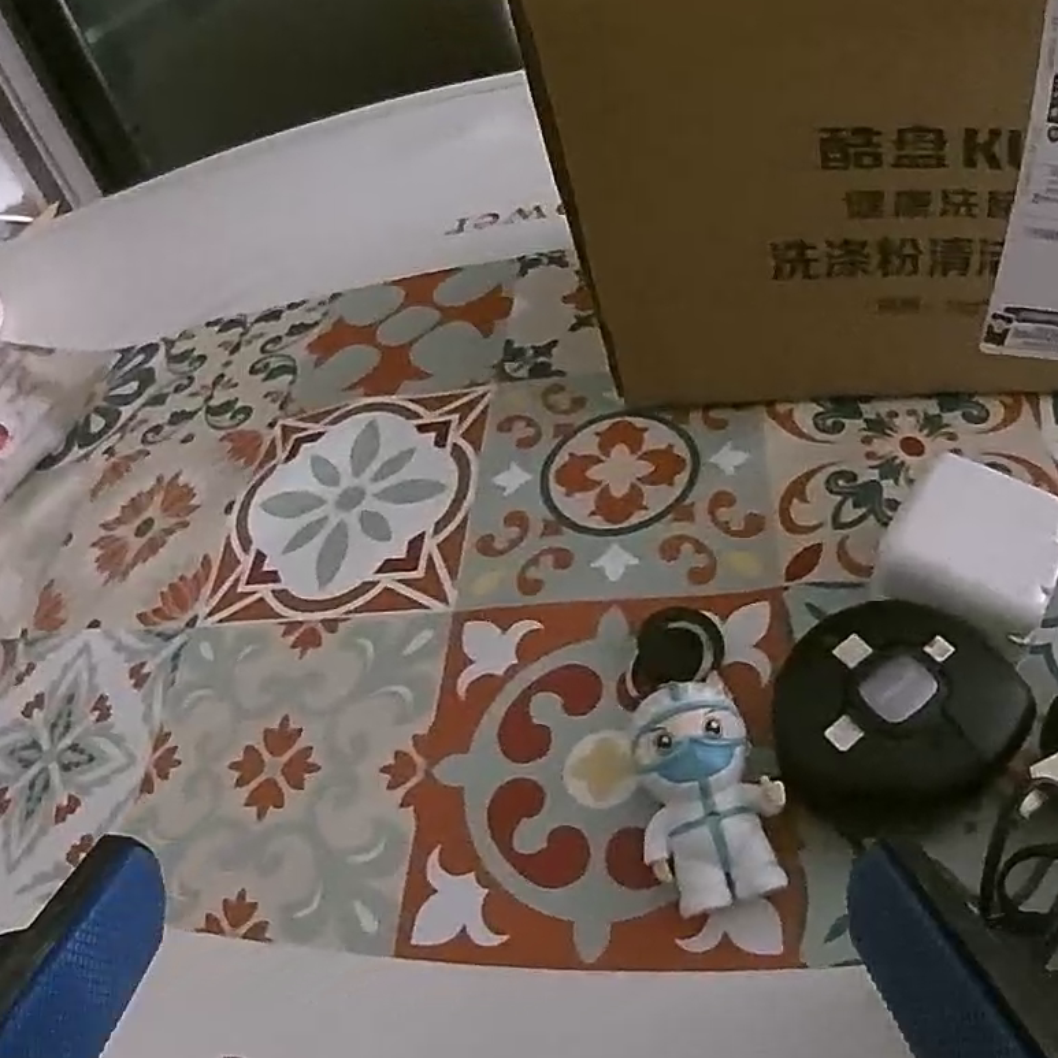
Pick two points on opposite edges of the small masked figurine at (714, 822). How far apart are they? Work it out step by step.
Physical size ≈ 4.9 cm
Endpoints: (697, 680), (725, 906)
Size in pixels = sqrt((725 - 697)^2 + (906 - 680)^2) = 228 px
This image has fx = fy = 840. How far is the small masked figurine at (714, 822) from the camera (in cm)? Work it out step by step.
Depth = focal length * physical size / size in pixels = 840 * 4.9 / 228 = 18.1 cm
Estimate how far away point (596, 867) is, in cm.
18.6
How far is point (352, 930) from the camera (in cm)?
19.2
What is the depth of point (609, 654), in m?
0.219
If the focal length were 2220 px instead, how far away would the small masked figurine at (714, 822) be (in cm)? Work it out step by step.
Depth = focal length * physical size / size in pixels = 2220 * 4.9 / 228 = 47.7 cm
